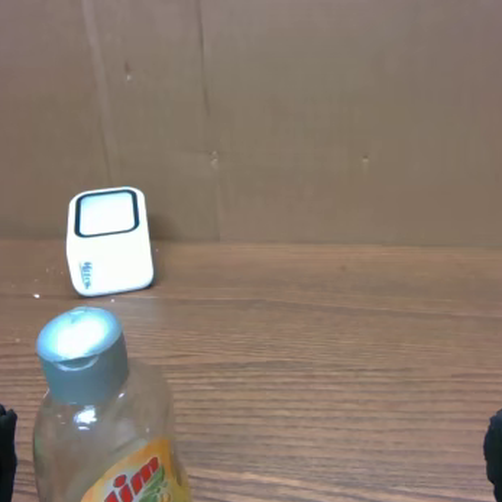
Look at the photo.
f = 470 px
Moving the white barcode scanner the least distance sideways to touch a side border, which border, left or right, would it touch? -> left
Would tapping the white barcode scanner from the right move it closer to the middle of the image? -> no
